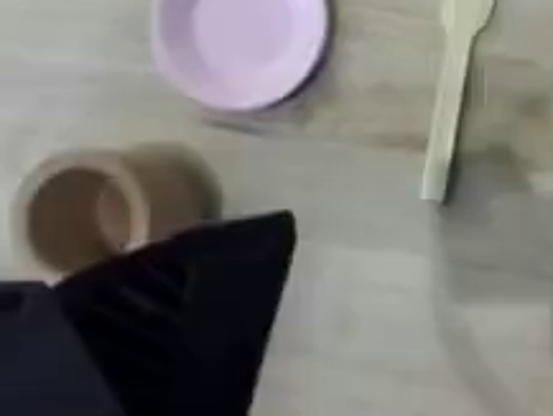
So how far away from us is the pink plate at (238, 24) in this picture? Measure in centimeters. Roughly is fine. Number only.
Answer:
43
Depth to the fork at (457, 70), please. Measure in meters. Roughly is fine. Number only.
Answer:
0.40
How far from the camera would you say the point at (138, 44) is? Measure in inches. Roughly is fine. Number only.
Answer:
18
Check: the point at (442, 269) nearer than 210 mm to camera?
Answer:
no
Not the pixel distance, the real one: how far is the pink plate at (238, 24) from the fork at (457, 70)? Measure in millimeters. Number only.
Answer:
100
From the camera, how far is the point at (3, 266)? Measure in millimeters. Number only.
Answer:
475
